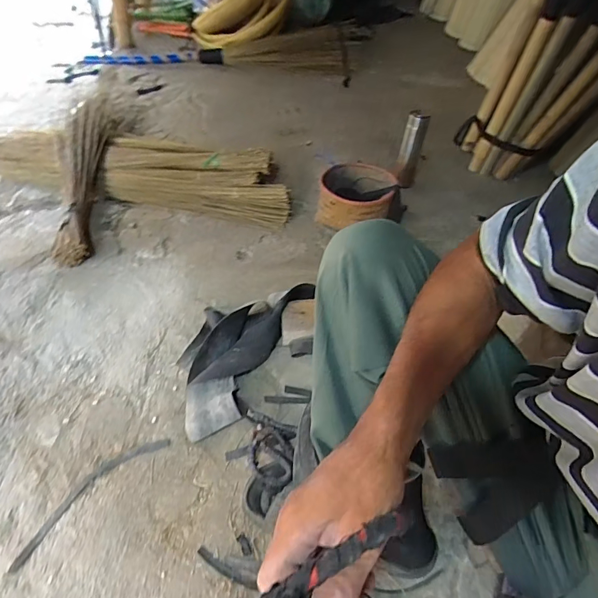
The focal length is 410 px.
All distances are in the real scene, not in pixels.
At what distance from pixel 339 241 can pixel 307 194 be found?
88.2 cm

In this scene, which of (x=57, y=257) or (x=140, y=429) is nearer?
(x=140, y=429)

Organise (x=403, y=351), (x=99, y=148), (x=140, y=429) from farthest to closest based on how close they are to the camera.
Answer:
(x=99, y=148)
(x=140, y=429)
(x=403, y=351)

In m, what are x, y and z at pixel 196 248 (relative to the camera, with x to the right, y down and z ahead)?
(-0.271, -0.132, 1.096)

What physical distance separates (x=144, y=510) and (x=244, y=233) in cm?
71.7

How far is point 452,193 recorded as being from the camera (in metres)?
1.390

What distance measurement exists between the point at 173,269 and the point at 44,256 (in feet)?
1.074

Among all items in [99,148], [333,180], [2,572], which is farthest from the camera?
[99,148]

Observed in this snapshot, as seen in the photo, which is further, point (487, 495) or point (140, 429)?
point (140, 429)

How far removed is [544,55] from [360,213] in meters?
0.649

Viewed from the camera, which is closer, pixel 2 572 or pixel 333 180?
pixel 2 572

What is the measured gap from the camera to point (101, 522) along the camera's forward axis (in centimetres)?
63.8

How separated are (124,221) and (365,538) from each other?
1.139m

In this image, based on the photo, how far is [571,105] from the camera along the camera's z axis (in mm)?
1181

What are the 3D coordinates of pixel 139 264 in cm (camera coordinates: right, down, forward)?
(-40.5, -8.8, 105.2)

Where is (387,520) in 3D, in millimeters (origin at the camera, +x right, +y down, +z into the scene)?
(53, 132, 246)

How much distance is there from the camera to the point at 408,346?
0.343 meters

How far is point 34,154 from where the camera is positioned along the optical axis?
1375 millimetres

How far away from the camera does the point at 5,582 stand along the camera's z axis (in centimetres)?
58.2

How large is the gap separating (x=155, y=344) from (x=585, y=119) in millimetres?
1484

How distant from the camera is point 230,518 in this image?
64.5cm

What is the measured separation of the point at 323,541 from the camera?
10.67 inches

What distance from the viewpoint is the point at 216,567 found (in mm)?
597
